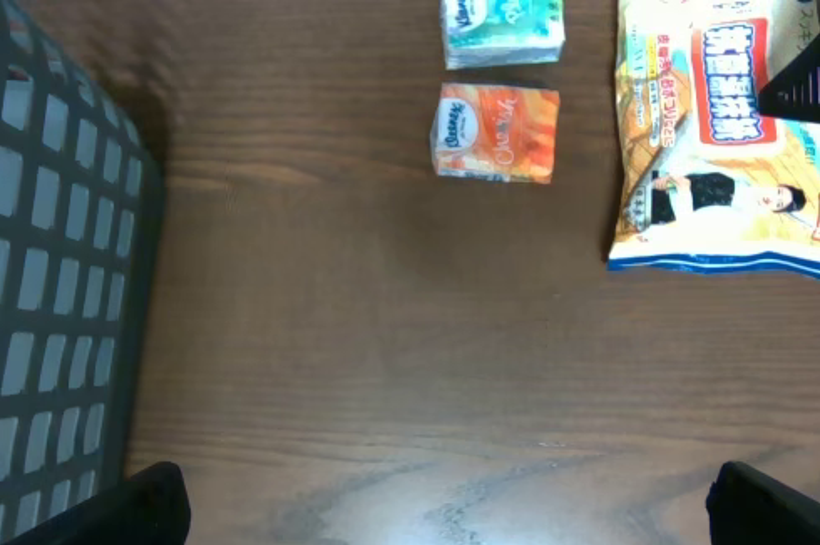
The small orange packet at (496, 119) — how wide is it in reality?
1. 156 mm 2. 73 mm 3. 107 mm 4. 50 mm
2

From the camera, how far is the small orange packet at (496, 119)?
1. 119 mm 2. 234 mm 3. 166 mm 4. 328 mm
4

